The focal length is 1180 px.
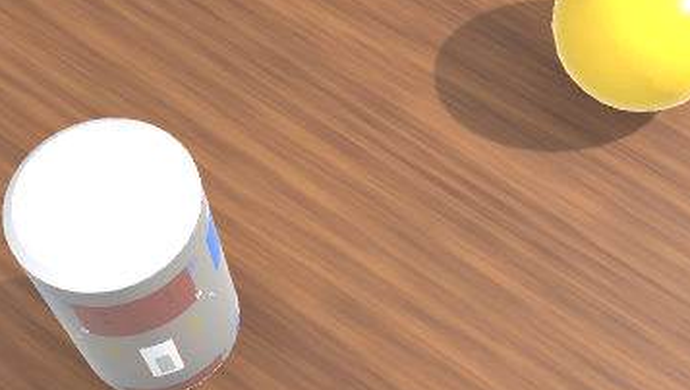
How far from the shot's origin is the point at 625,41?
499 millimetres

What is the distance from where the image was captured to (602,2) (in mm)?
503

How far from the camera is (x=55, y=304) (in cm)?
42.3

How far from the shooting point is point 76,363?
1.684 ft

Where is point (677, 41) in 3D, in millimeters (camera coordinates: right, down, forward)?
(143, -66, 496)

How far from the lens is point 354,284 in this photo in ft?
1.72

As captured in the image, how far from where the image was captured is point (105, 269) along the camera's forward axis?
398 millimetres

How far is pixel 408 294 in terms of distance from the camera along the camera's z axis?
1.708ft

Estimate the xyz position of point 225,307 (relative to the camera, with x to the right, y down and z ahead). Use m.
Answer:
(-0.047, 0.044, 0.479)

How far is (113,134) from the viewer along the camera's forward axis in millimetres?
421

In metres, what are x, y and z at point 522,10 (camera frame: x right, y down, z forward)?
(0.089, -0.093, 0.587)

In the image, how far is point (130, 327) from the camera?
43.0 centimetres
